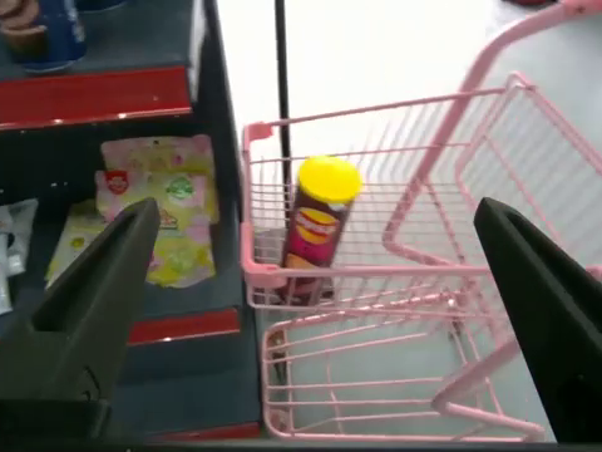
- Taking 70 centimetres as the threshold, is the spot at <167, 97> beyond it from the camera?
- No.
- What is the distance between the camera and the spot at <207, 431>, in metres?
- 0.923 metres.
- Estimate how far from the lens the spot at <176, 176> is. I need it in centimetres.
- 60.0 centimetres.
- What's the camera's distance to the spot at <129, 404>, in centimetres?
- 94.9 centimetres.
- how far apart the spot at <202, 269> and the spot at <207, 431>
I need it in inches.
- 18.4 inches.
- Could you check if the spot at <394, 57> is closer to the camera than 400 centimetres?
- Yes.
